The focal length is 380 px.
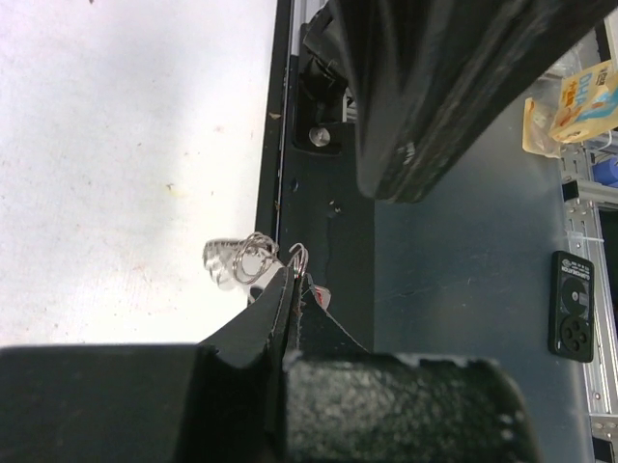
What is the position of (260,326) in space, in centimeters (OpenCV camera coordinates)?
(-1.1, 2.1, 9.0)

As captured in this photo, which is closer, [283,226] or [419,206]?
[283,226]

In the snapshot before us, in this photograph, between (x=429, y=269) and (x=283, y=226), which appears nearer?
(x=283, y=226)

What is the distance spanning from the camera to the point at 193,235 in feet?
1.47

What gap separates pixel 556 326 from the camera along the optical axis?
57.6cm

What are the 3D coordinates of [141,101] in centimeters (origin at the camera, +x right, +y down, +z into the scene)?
(-20.3, -16.4, 46.1)

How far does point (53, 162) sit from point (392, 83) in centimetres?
44.2

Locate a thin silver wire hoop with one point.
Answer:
[299,256]

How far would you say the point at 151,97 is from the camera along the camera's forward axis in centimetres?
46.6

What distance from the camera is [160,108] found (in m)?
0.47

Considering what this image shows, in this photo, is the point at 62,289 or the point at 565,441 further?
the point at 565,441

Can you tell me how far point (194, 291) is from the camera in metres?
0.43

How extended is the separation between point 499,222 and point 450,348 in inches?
8.75

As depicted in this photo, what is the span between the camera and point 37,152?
1.353 ft

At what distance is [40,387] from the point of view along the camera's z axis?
31 mm

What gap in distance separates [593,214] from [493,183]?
0.22m

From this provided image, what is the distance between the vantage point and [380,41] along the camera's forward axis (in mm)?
97

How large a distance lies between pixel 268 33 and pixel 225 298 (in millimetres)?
379
